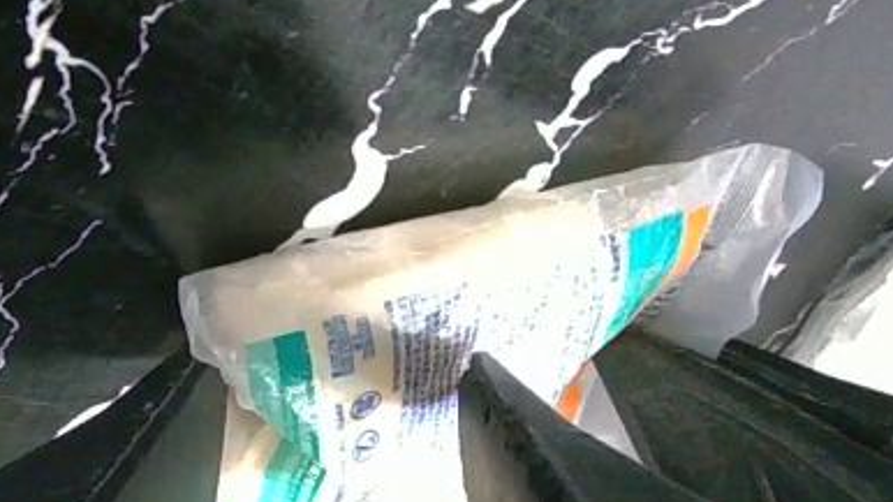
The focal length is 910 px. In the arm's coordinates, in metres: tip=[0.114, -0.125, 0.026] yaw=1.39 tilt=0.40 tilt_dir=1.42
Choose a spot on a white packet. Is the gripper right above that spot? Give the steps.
White packet: at (343, 341)
Where the gripper would land: (337, 359)
Gap right in the picture ≈ 0.000 m
Gap up in the picture ≈ 0.011 m
Picture right, in the arm's axes = (cos(yaw), sin(yaw)) = (cos(1.39), sin(1.39)) = (0.180, 0.984)
Picture up, in the arm's axes = (-sin(yaw), cos(yaw)) = (-0.984, 0.180)
Move = gap right · picture right + gap up · picture up = 0.000 · (0.180, 0.984) + 0.011 · (-0.984, 0.180) = (-0.011, 0.002) m
Goal = tip + move = (0.114, -0.125) + (-0.011, 0.002) = (0.103, -0.123) m
Distance to move = √((-0.011)² + 0.002²) = 0.011 m
Lined up (within 0.02 m)? 0.011 < 0.02, so yes
